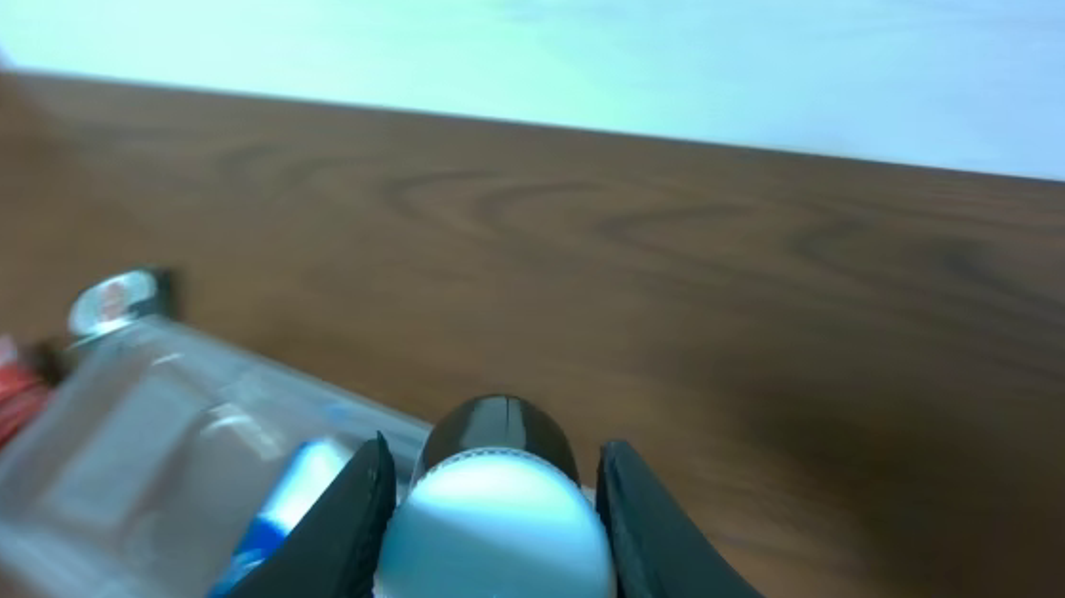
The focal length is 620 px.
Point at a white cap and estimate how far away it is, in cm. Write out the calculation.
Location: (494, 545)
Edges: (387, 528), (602, 528)
Span in pixels = 602 - 387 = 215 px
Real span ≈ 2.7 cm
Distance = focal length · real span / span in pixels = 620 · 2.7 / 215 = 7.8 cm
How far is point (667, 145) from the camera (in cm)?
50.7
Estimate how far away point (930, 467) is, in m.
0.324
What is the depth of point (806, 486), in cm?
33.1
